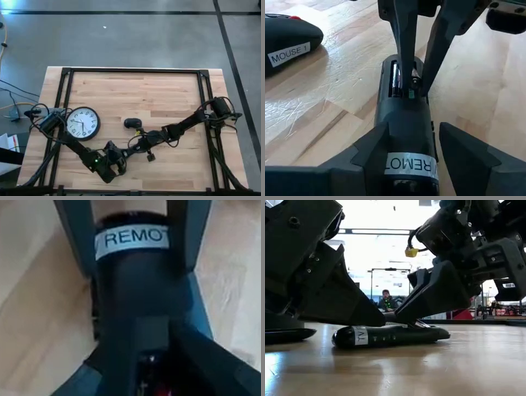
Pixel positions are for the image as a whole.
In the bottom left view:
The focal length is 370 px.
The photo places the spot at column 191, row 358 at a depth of 79 mm.
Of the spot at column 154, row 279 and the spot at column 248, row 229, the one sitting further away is the spot at column 248, row 229.
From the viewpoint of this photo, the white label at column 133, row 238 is 139 mm away.
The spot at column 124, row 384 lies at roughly 68 mm from the camera.
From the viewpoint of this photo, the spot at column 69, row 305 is 147 mm away.
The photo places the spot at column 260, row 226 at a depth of 178 mm.
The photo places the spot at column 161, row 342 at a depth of 95 mm.
